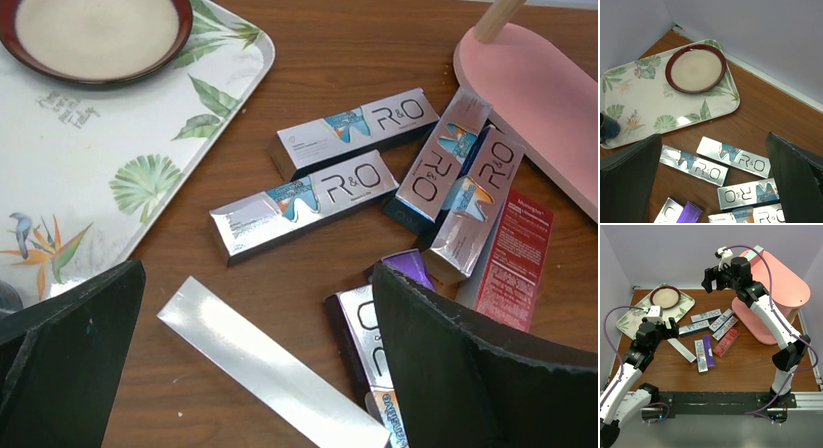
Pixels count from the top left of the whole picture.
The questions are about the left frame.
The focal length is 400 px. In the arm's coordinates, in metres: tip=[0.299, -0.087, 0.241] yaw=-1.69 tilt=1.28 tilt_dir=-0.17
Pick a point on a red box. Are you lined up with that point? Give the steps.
Red box: at (513, 264)
Where the gripper would land, going straight down: (229, 333)
Offset right in the image ~ 0.275 m
Offset up in the image ~ 0.071 m
Image right, in the arm's axes = (cos(yaw), sin(yaw)) = (cos(-1.69), sin(-1.69)) = (-0.119, -0.993)
Image up, in the arm's axes = (-sin(yaw), cos(yaw)) = (0.993, -0.119)
Move = offset right * image right + offset up * image up = 0.275 * (-0.119, -0.993) + 0.071 * (0.993, -0.119) = (0.038, -0.282) m
Target = tip + move = (0.299, -0.087) + (0.038, -0.282) = (0.337, -0.369) m
Length of the move = sqrt(0.038**2 + (-0.282)**2) = 0.285 m
Lined up (within 0.02 m)? 0.285 >= 0.02, so no
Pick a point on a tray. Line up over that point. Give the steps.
Tray: at (67, 172)
Where the gripper would land, going straight down: (229, 333)
Offset right in the image ~ -0.160 m
Offset up in the image ~ 0.150 m
Image right, in the arm's axes = (cos(yaw), sin(yaw)) = (cos(-1.69), sin(-1.69)) = (-0.119, -0.993)
Image up, in the arm's axes = (-sin(yaw), cos(yaw)) = (0.993, -0.119)
Move = offset right * image right + offset up * image up = -0.160 * (-0.119, -0.993) + 0.150 * (0.993, -0.119) = (0.168, 0.141) m
Target = tip + move = (0.299, -0.087) + (0.168, 0.141) = (0.467, 0.054) m
Length of the move = sqrt(0.168**2 + 0.141**2) = 0.219 m
Lined up to begin with (within 0.02 m)? 0.219 >= 0.02, so no
